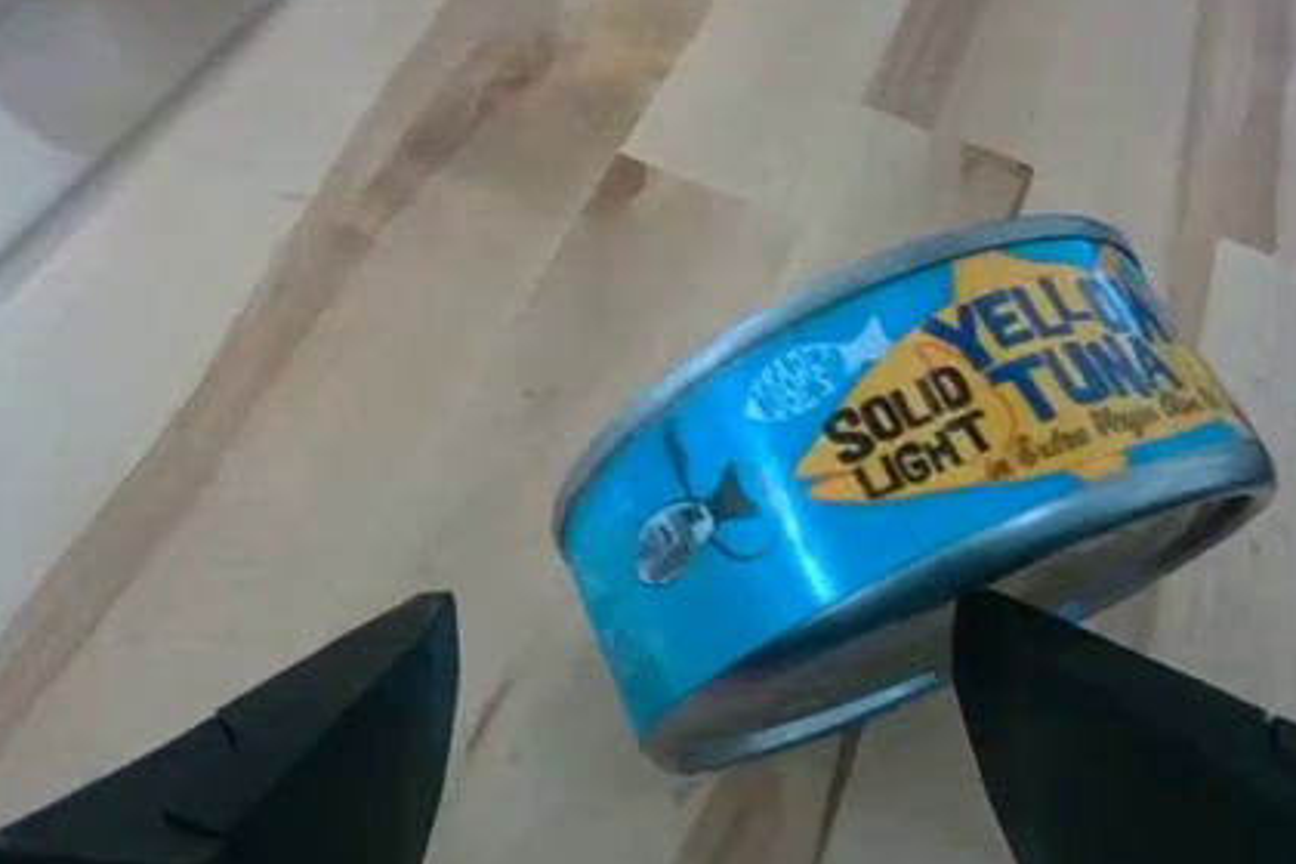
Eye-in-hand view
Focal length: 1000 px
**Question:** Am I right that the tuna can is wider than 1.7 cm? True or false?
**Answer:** True

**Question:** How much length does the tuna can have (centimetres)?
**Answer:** 7 cm

